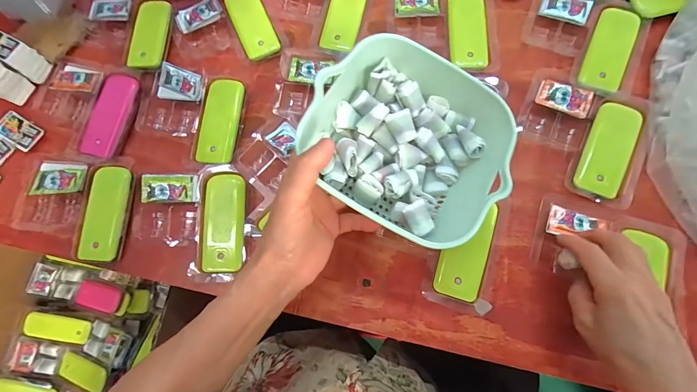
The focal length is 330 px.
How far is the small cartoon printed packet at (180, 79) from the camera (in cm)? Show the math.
Edges: (157, 83), (203, 83)
Actual size ≈ 5.5 cm
Size in the image = 203 - 157 = 46 px
Distance = focal length · actual size / size in the image = 330 · 5.5 / 46 = 39.5 cm
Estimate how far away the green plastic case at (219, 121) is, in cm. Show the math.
Edges: (227, 78), (212, 163)
Actual size ≈ 10.1 cm
Size in the image = √((227 - 212)² + (163 - 78)²) = 86 px
Distance = focal length · actual size / size in the image = 330 · 10.1 / 86 = 38.8 cm
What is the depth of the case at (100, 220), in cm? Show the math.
Edges: (117, 166), (95, 262)
Actual size ≈ 10.8 cm
Size in the image = √((117 - 95)² + (262 - 166)²) = 98 px
Distance = focal length · actual size / size in the image = 330 · 10.8 / 98 = 36.4 cm
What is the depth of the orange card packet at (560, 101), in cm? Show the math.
Edges: (537, 89), (591, 105)
Actual size ≈ 6.2 cm
Size in the image = √((591 - 537)² + (105 - 89)²) = 56 px
Distance = focal length · actual size / size in the image = 330 · 6.2 / 56 = 36.5 cm
